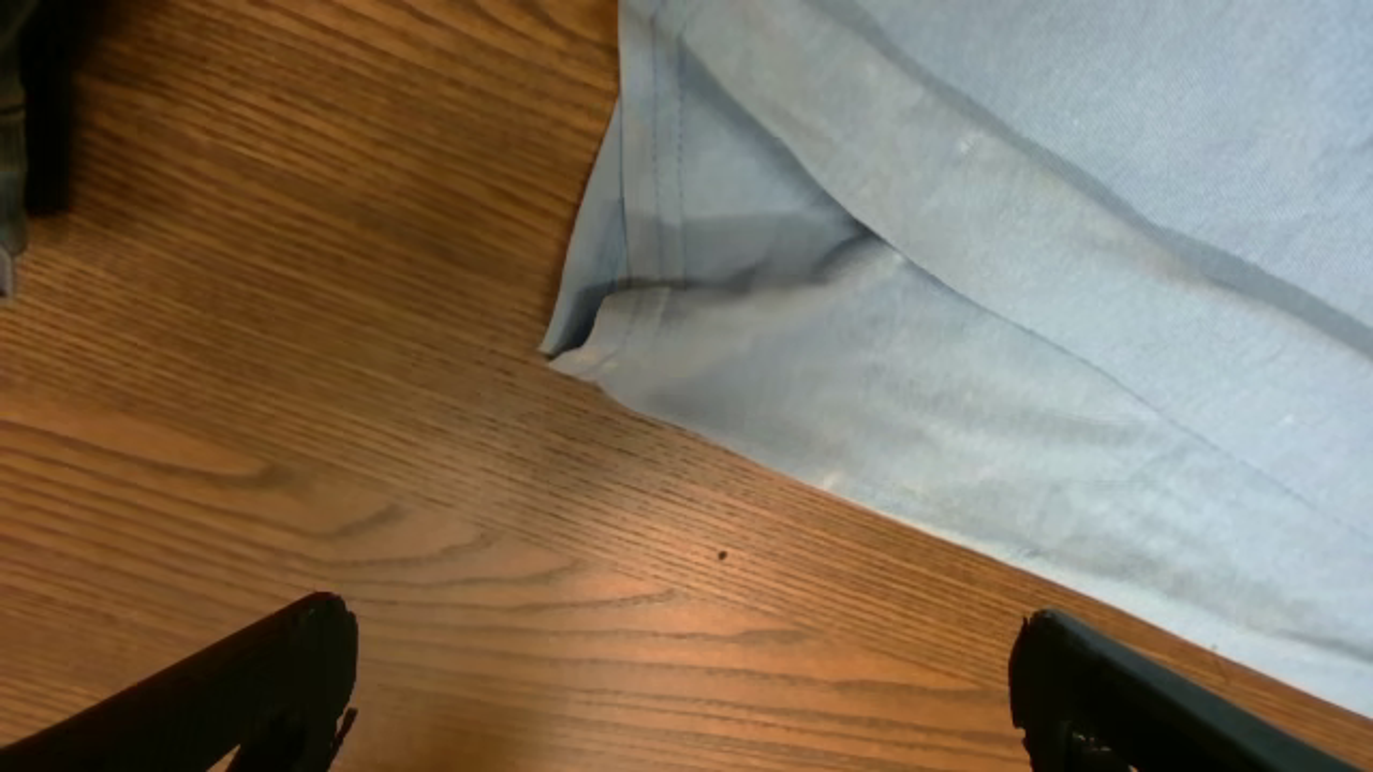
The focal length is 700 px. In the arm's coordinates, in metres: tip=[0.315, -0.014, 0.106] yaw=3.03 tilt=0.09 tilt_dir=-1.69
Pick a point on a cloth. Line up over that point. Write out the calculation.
Cloth: pixel (966, 269)
Spot straight below the gripper: (686, 370)
Offset right in the picture ≈ 0.074 m
Offset up in the picture ≈ 0.029 m
Picture right, in the arm's axes = (cos(yaw), sin(yaw)) = (cos(3.03), sin(3.03)) = (-0.994, 0.111)
Picture up, in the arm's axes = (-sin(yaw), cos(yaw)) = (-0.111, -0.994)
Move = offset right × picture right + offset up × picture up = 0.074 × (-0.994, 0.111) + 0.029 × (-0.111, -0.994) = (-0.077, -0.021) m
Goal = tip + move = (0.315, -0.014) + (-0.077, -0.021) = (0.238, -0.035) m
Length of the move = √((-0.077)² + (-0.021)²) = 0.080 m
Lined up already (within 0.02 m)? 0.080 ≥ 0.02, so no
